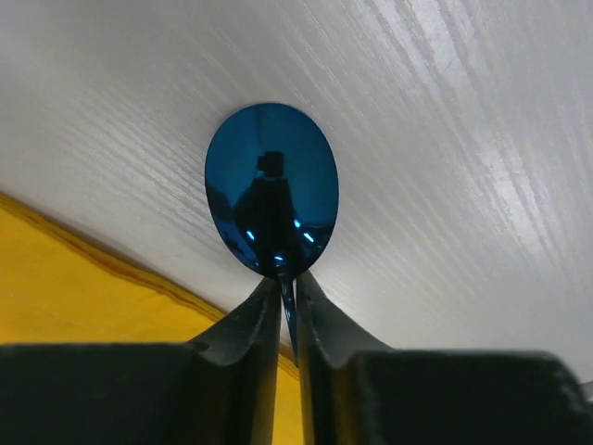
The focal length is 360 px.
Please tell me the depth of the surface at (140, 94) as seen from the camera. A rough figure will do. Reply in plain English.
The camera is 97 mm from the surface at (140, 94).
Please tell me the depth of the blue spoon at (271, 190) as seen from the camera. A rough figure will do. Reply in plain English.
Around 112 mm.
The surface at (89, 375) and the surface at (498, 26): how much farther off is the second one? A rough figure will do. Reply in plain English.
Around 59 mm deeper.
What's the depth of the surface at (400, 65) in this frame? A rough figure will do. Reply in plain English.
About 96 mm from the camera.
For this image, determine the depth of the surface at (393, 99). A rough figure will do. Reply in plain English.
102 mm.
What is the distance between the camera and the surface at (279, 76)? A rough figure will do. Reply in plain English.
Somewhere near 96 mm.
